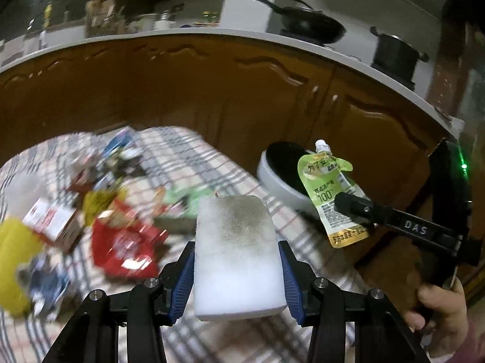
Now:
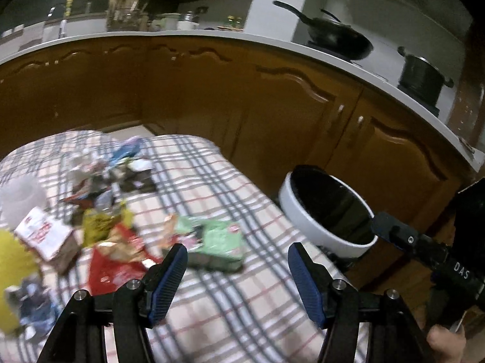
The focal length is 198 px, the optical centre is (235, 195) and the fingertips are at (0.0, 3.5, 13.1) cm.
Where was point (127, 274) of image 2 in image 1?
[124, 238]
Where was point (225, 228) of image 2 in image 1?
[207, 198]
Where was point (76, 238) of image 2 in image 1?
[78, 220]
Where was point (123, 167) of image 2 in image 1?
[115, 156]
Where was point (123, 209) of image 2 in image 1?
[118, 188]
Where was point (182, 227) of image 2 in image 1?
[170, 198]
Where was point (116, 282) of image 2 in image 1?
[115, 247]
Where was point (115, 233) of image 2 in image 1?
[112, 207]
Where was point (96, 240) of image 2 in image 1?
[96, 216]
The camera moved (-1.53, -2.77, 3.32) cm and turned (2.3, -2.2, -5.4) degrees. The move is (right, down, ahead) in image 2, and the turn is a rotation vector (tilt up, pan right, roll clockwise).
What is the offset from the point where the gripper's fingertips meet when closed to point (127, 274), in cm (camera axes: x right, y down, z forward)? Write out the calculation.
Same point in image 1: (124, 238)
Lens distortion: too large to triangulate
Estimated depth ≈ 14.1 cm
Right of the camera ≈ -9.2 cm
Down from the camera ≈ 6.7 cm
From the fingertips = (right, down, depth) − fingertips = (-9.2, 6.7, 14.1) − (0.0, 3.5, 13.1) = (-9.2, 3.2, 1.0) cm
Between the fingers? no
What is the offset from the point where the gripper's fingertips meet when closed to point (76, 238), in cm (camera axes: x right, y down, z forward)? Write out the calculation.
Same point in image 1: (78, 220)
Lens distortion: too large to triangulate
Estimated depth ≈ 17.5 cm
Right of the camera ≈ -18.9 cm
Down from the camera ≈ 5.1 cm
From the fingertips = (right, down, depth) − fingertips = (-18.9, 5.1, 17.5) − (0.0, 3.5, 13.1) = (-18.9, 1.6, 4.4) cm
Between the fingers? no
